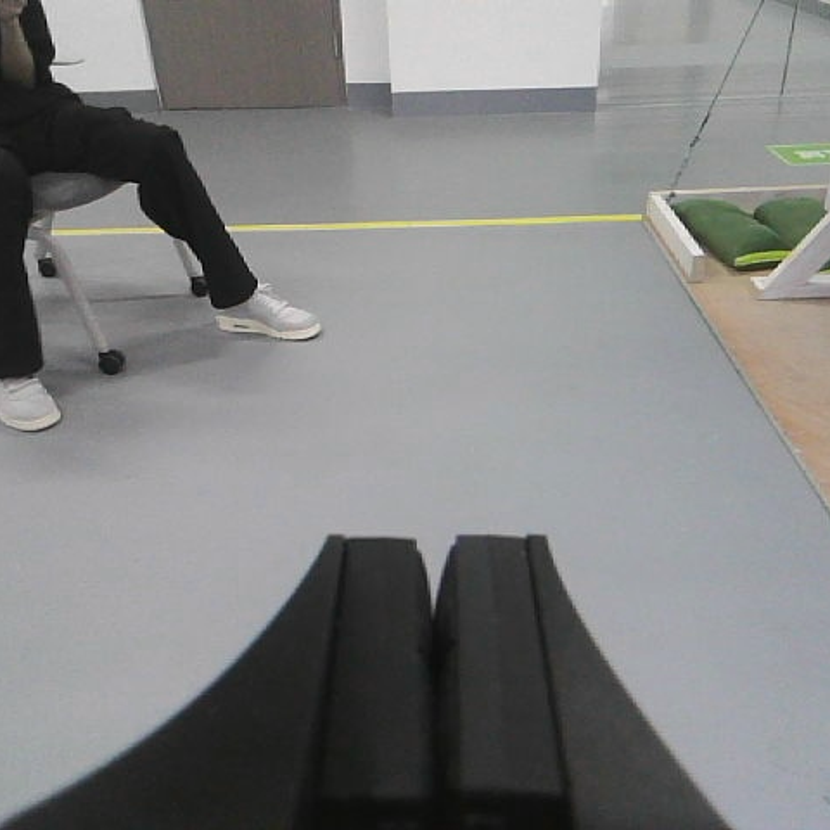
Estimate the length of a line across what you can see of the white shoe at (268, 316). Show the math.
True size ~ 10.7 cm
Opposite edges: (266, 335), (273, 292)
Size in pixels = sqrt((273 - 266)**2 + (335 - 292)**2) = 44 px
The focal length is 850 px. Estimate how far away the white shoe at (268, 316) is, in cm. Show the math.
Depth = focal length * true size / size in pixels = 850 * 10.7 / 44 = 206.7 cm
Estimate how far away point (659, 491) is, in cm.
155.7
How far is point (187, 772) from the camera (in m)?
0.08
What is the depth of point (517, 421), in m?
1.77
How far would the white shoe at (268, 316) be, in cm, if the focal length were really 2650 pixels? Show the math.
Depth = focal length * true size / size in pixels = 2650 * 10.7 / 44 = 644.4 cm
